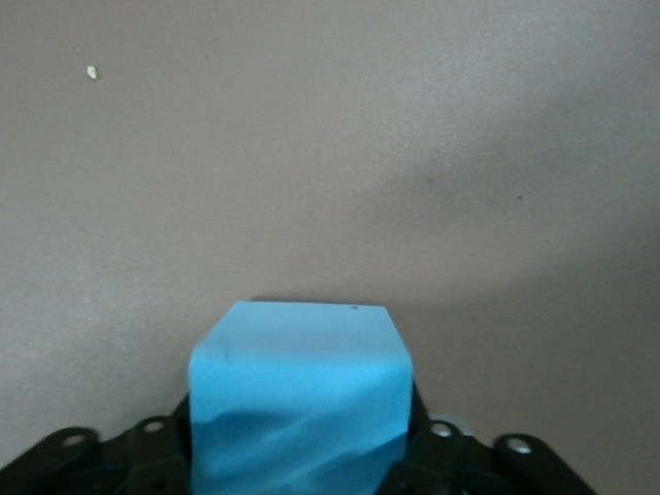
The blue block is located 6 cm from the end effector's fingertips.
